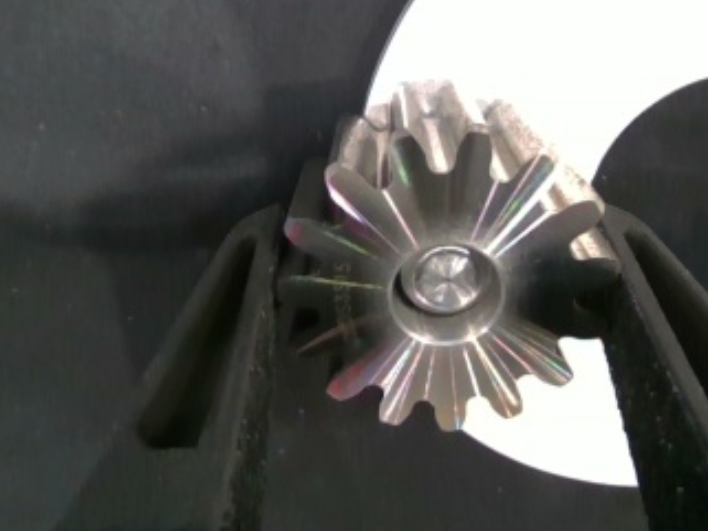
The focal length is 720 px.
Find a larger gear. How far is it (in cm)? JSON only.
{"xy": [457, 250], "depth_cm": 10.5}
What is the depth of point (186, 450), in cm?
7.6
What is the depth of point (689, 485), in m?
0.08
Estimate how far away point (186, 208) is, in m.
0.14
